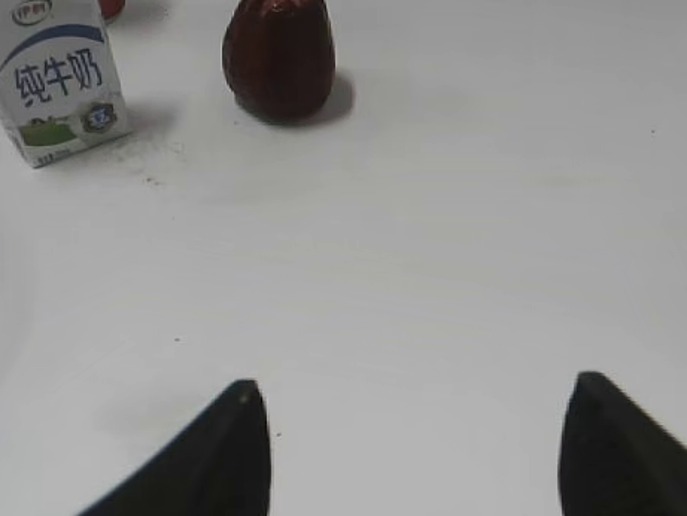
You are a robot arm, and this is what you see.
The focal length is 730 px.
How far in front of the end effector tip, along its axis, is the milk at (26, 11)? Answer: 31.5 cm
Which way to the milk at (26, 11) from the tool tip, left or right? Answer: left
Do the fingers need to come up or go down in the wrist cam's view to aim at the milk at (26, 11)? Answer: up
